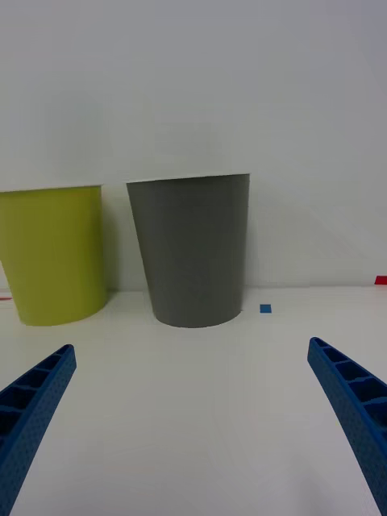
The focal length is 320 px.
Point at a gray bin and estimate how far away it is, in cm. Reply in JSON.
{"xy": [194, 251], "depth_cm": 45.4}
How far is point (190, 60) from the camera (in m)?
0.553
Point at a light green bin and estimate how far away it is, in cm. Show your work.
Position in the image: (54, 254)
Opposite edges: (48, 189), (57, 325)
Size in the image = √((57 − 48)² + (325 − 189)²) = 136 px
Physical size ≈ 22.8 cm
Depth = focal length × physical size ÷ size in the image = 320 × 22.8 ÷ 136 = 53.6 cm
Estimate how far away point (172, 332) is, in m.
0.483
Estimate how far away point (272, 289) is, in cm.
64.5
